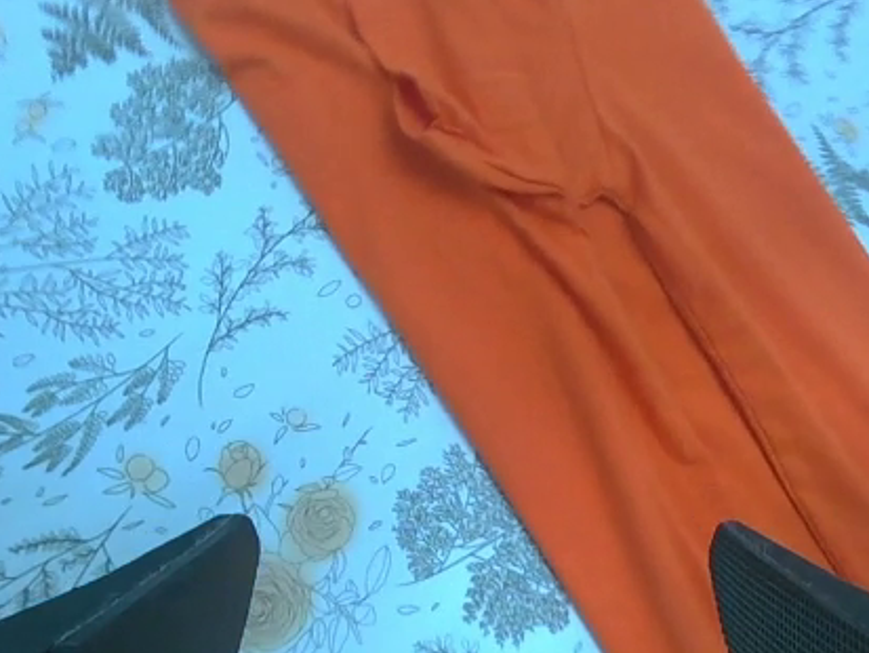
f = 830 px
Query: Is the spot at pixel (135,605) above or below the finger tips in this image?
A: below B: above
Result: A
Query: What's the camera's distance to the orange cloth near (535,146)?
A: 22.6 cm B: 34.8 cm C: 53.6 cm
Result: B
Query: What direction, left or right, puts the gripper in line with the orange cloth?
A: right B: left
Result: A
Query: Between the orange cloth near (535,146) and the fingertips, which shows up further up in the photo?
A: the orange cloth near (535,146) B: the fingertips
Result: A
